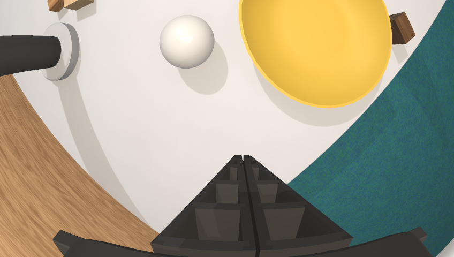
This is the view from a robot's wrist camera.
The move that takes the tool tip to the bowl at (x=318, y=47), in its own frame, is ten centimetres to the right, eight centimetres up and twelve centimetres forward.
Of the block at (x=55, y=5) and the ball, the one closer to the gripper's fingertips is the ball.
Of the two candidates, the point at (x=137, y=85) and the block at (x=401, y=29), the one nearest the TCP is the point at (x=137, y=85).
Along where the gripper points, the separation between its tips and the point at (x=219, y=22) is thirteen centimetres.
